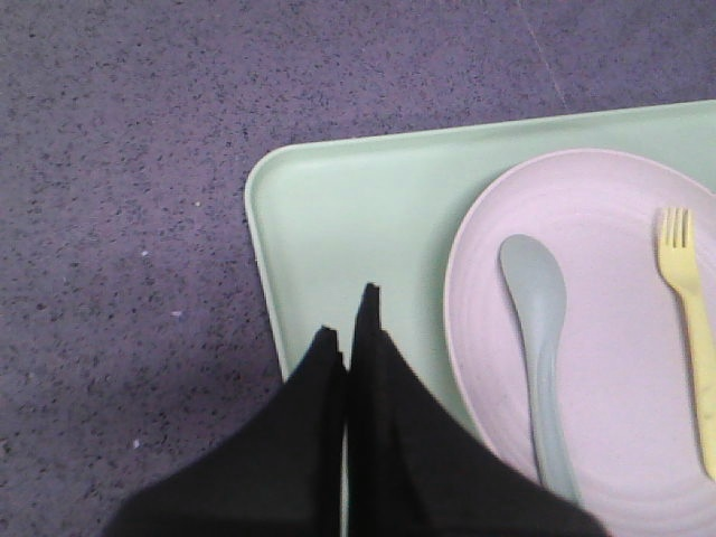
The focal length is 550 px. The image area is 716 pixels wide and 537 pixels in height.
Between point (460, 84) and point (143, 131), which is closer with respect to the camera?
point (143, 131)

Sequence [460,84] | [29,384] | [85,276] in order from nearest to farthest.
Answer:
[29,384], [85,276], [460,84]

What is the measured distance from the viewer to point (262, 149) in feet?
1.04

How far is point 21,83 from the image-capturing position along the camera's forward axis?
0.30 metres

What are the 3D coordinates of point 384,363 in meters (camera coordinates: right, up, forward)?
(0.005, -0.022, 0.100)

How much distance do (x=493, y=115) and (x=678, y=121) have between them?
5.66 inches

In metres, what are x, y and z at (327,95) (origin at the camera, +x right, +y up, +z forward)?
(-0.020, 0.092, 0.343)

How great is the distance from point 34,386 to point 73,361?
0.059 ft

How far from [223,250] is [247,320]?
4.0cm

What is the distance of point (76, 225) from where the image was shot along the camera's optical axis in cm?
27.8

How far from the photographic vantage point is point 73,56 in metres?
0.32

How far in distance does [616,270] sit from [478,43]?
0.18 m

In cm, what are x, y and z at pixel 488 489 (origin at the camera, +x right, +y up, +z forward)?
(1.5, -2.9, 6.5)

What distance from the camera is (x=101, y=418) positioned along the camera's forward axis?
9.70 inches

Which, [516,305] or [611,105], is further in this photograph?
[611,105]

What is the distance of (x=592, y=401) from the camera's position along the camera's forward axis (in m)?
0.30

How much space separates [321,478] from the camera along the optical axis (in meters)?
0.07

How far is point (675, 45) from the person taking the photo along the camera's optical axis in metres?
0.44

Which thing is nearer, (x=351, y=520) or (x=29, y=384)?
(x=351, y=520)

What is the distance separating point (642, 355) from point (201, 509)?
31.7 centimetres

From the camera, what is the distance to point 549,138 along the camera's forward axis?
36.2cm

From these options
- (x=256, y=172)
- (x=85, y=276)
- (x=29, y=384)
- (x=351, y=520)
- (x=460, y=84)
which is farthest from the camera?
(x=460, y=84)

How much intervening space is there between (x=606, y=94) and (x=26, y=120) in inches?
14.62
